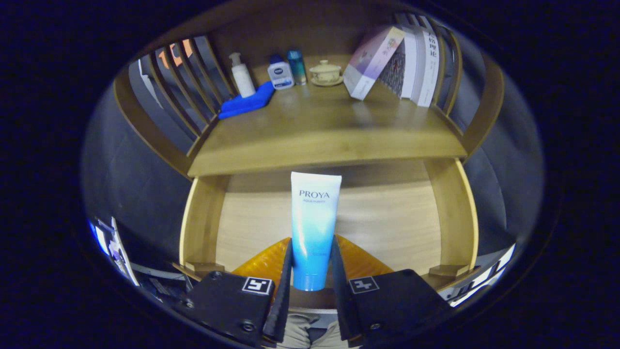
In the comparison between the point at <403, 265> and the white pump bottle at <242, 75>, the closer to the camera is the point at <403, 265>.
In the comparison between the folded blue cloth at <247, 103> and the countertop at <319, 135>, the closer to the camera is the countertop.
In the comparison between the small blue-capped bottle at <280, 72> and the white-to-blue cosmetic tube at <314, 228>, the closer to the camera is the white-to-blue cosmetic tube.
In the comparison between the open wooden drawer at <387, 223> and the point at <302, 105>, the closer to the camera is the open wooden drawer at <387, 223>.
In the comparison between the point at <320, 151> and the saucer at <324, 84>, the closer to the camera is the point at <320, 151>.
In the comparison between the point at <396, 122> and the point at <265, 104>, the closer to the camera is the point at <396, 122>.
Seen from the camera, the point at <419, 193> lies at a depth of 0.27 meters.
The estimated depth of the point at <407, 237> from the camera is 0.23 meters.
